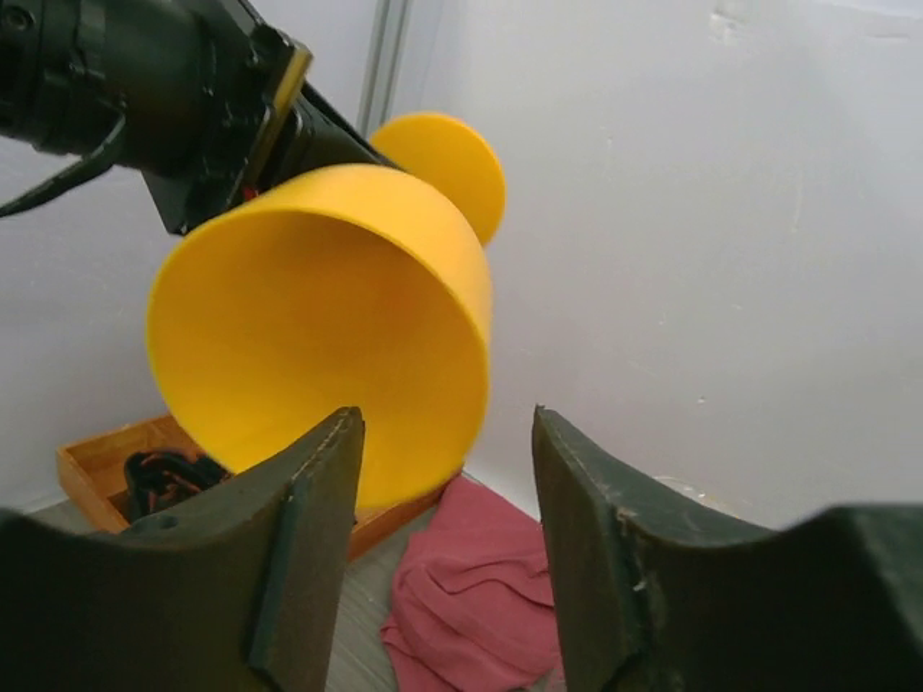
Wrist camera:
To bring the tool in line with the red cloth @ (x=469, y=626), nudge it right.
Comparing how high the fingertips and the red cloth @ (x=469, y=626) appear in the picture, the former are higher.
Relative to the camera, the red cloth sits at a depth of 498 mm.
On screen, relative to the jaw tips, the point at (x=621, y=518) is lower.
